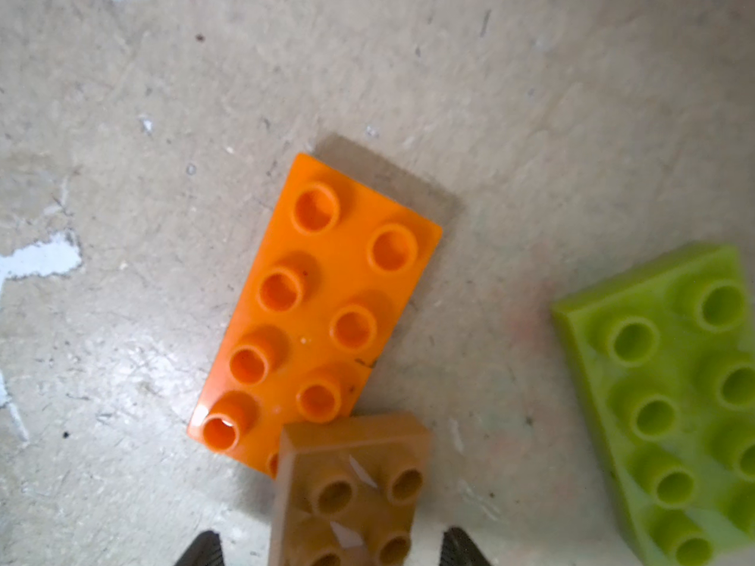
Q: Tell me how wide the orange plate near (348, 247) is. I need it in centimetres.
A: About 3.0 cm.
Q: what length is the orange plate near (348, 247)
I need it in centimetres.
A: About 6.2 cm.
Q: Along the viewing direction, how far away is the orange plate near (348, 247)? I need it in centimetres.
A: About 7.8 cm.
